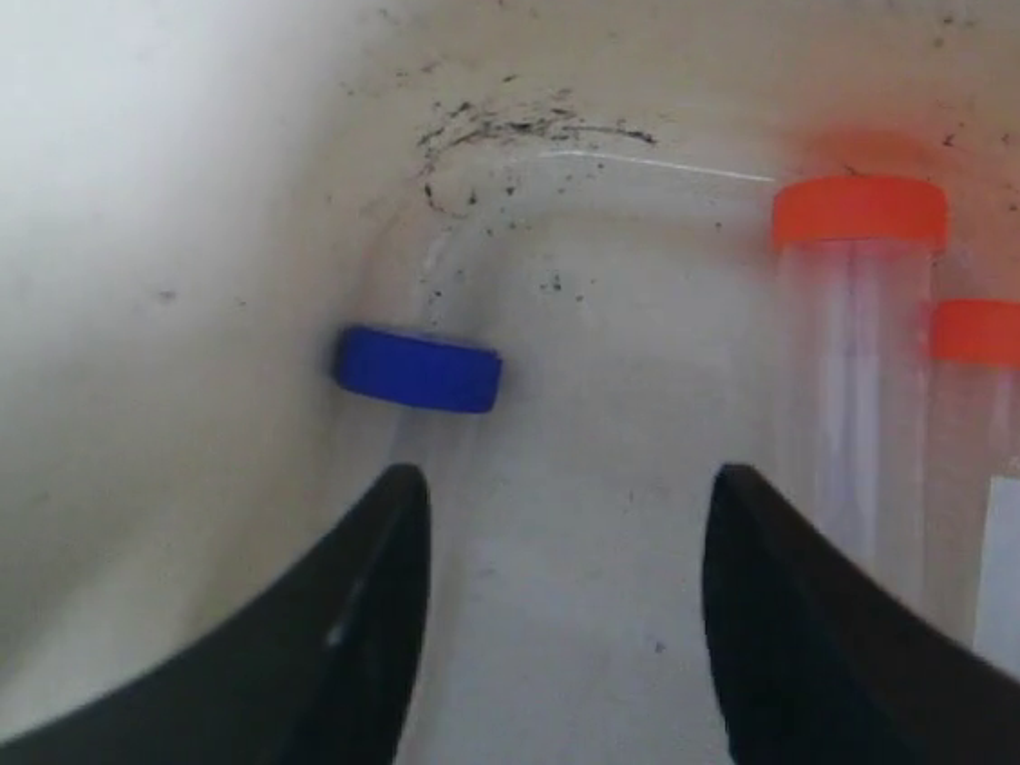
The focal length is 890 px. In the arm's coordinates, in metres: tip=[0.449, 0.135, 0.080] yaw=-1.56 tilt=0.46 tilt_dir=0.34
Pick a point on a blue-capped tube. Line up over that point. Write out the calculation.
Blue-capped tube: at (418, 368)
Spot straight below the gripper: (624, 461)
Error right in the picture ≈ -0.044 m
Error up in the picture ≈ 0.020 m
Picture right, in the arm's axes = (cos(yaw), sin(yaw)) = (cos(-1.56), sin(-1.56)) = (0.011, -1.000)
Picture up, in the arm's axes = (-sin(yaw), cos(yaw)) = (1.000, 0.011)
Move = error right × picture right + error up × picture up = -0.044 × (0.011, -1.000) + 0.020 × (1.000, 0.011) = (0.020, 0.044) m
Goal = tip + move = (0.449, 0.135) + (0.020, 0.044) = (0.469, 0.179) m
Distance to move = √(0.020² + 0.044²) = 0.048 m
Lined up before the move (within 0.02 m)? 0.048 ≥ 0.02, so no
